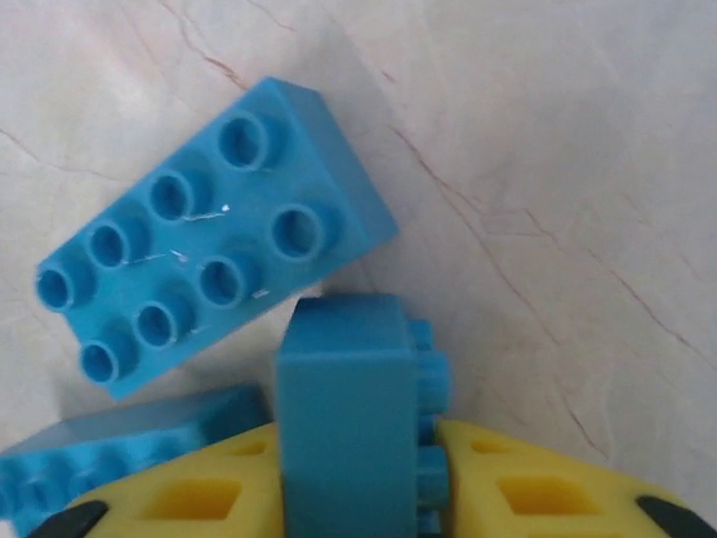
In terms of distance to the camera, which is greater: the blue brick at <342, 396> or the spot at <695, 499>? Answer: spot at <695, 499>
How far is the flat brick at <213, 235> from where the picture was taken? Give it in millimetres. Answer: 85
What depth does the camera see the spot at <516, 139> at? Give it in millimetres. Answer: 86
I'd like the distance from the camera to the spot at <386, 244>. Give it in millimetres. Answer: 97
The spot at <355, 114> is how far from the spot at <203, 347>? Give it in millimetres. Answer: 51
